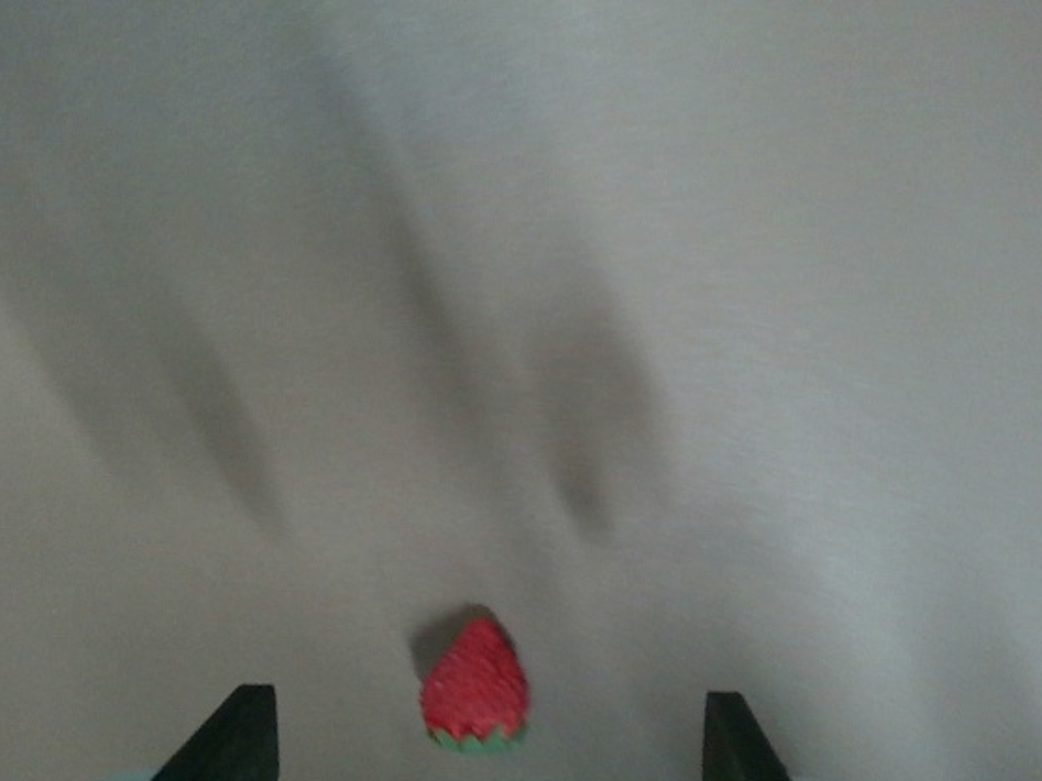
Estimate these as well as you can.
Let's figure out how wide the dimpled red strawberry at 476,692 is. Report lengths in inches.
1.1 inches.
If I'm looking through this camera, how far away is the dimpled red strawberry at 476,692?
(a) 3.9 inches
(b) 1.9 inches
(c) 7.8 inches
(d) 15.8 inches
(c) 7.8 inches
